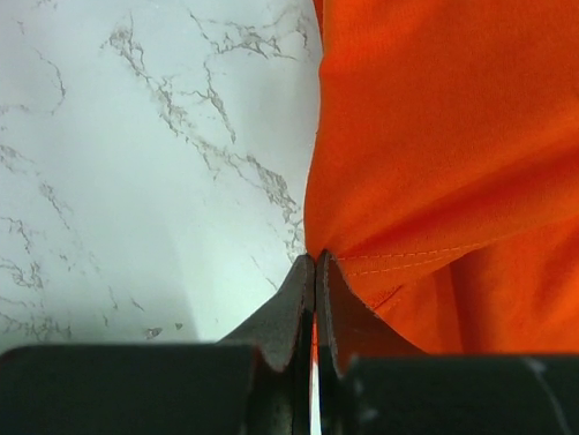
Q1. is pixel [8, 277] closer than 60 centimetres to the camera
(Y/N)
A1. Y.

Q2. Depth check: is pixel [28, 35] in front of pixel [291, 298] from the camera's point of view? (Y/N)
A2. N.

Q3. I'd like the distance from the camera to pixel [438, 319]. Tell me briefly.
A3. Around 21.0 centimetres.

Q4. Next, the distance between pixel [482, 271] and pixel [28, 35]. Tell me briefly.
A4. Around 23.8 centimetres, point to point.

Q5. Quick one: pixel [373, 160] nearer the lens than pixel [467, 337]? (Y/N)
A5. Y.

